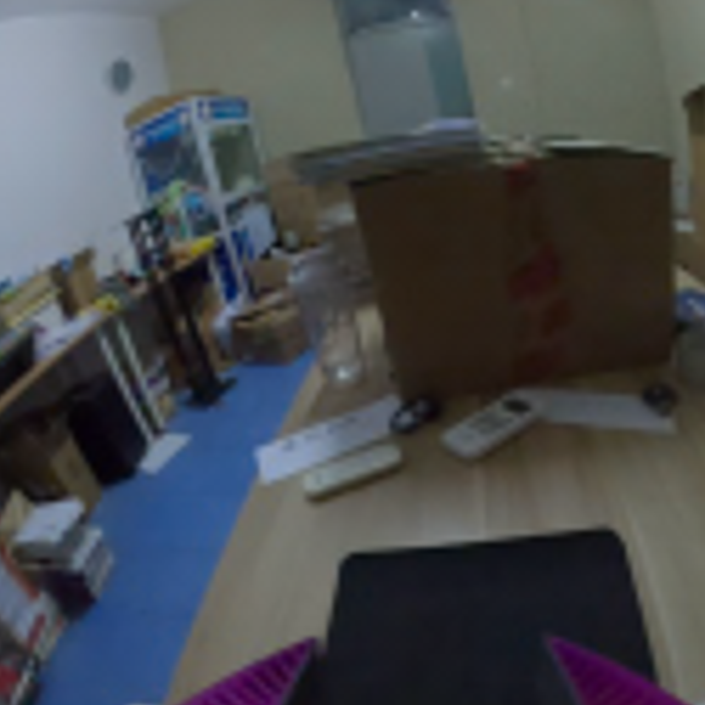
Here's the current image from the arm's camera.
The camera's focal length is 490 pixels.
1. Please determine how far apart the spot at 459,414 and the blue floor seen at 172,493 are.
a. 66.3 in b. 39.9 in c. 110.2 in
a
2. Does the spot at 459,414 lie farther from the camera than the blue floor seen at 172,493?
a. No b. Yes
a
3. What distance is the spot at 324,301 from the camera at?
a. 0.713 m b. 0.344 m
a
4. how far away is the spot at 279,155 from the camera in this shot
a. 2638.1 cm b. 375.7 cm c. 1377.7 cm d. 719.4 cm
b
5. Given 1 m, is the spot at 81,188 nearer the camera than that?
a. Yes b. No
b
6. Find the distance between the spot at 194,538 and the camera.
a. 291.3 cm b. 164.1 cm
b
